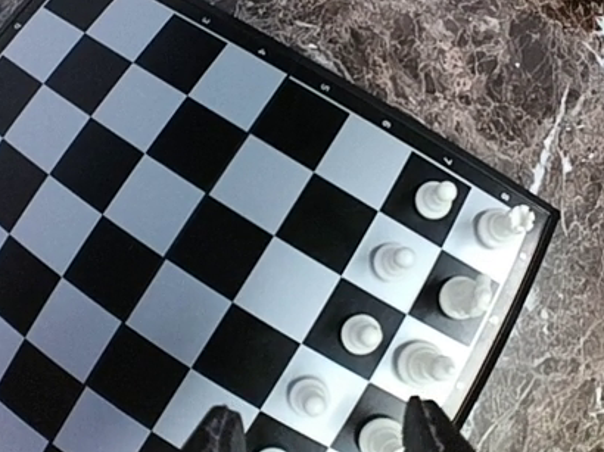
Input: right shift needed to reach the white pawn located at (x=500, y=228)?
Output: yep
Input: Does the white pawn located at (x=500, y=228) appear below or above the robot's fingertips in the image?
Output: above
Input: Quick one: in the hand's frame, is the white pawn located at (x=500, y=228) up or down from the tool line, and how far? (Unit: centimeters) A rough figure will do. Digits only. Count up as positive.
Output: -2
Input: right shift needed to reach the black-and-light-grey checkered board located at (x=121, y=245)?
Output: nope
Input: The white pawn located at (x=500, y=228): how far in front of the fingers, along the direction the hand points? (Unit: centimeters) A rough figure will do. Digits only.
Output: 11
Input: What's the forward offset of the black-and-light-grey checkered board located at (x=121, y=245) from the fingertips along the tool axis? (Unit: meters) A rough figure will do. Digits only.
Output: 0.10
